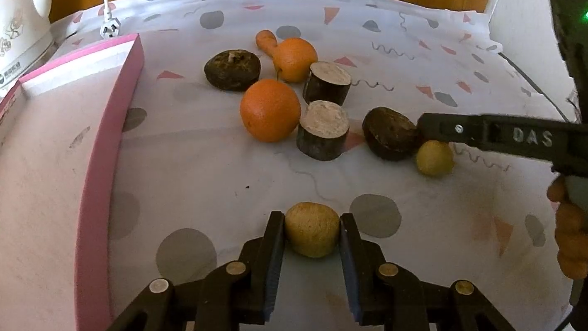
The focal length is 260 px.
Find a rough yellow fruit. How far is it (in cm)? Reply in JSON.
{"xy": [311, 229], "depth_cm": 10.5}
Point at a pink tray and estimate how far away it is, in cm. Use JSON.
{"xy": [105, 129], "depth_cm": 11.3}
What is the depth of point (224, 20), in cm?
27.6
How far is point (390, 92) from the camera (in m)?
0.24
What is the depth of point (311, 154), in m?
0.16
